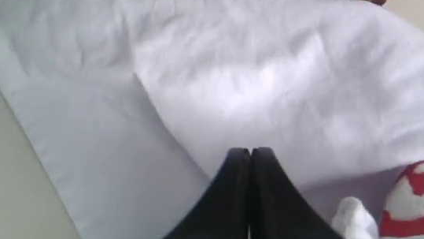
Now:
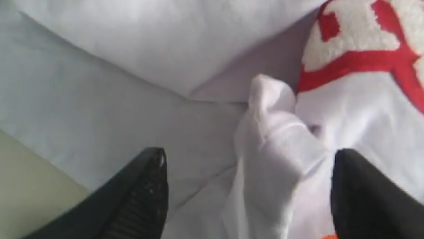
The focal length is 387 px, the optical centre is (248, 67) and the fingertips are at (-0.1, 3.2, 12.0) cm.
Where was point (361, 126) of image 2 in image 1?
out of view
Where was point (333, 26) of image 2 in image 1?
out of view
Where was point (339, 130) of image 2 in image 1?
out of view
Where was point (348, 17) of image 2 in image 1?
out of view
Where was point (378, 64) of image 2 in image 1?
out of view
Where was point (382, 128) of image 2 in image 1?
out of view
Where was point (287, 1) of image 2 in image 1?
[383, 147]
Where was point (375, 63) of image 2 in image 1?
out of view
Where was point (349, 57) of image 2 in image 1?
out of view
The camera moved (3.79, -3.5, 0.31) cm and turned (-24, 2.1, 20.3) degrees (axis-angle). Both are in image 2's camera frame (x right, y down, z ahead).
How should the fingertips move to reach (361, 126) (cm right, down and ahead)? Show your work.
In image 1: out of view, so can't triangulate
Depth by eye: about 15.7 cm
Right of the camera = (x - centre x) * depth / focal length = (361 - 248) * 15.7 / 387 = 4.6 cm
Down from the camera = (y - centre y) * depth / focal length = (126 - 67) * 15.7 / 387 = 2.4 cm
From the fingertips = (right, down, depth) - fingertips = (4.6, 2.4, 15.7) - (-0.1, 3.2, 12.0) = (4.7, -0.8, 3.7) cm
If I closed now, would that point be between the fingertips? no
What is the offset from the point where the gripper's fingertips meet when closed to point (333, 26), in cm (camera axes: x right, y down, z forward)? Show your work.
In image 1: out of view, so can't triangulate
Depth by eye: about 18.7 cm
Right of the camera = (x - centre x) * depth / focal length = (333 - 248) * 18.7 / 387 = 4.1 cm
Down from the camera = (y - centre y) * depth / focal length = (26 - 67) * 18.7 / 387 = -2.0 cm
From the fingertips = (right, down, depth) - fingertips = (4.1, -2.0, 18.7) - (-0.1, 3.2, 12.0) = (4.2, -5.2, 6.7) cm
If I closed now, would that point be between the fingertips? no
